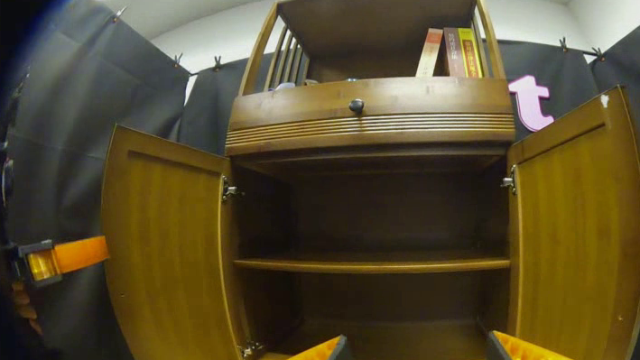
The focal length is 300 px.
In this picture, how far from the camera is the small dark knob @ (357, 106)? 0.517 m.
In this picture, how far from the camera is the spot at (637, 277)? 0.120 m.
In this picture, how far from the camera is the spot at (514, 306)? 0.376 m.
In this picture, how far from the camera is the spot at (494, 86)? 0.460 m.
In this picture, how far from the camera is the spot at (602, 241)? 0.183 m.
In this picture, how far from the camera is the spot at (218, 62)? 1.456 m.
